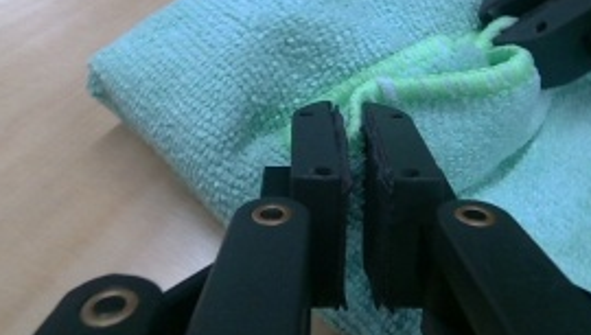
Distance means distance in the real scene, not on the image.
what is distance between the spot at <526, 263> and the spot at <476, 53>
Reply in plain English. That's roughly 6.4 cm.
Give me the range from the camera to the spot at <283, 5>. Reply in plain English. 10.7 cm.
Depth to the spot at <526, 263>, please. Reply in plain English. About 6.1 cm from the camera.
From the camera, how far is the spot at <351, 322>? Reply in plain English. Roughly 9.3 cm.
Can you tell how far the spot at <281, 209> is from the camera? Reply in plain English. The depth is 7.5 cm.
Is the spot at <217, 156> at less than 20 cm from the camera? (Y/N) Y
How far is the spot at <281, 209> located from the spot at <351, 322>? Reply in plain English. I'd say 3.3 cm.
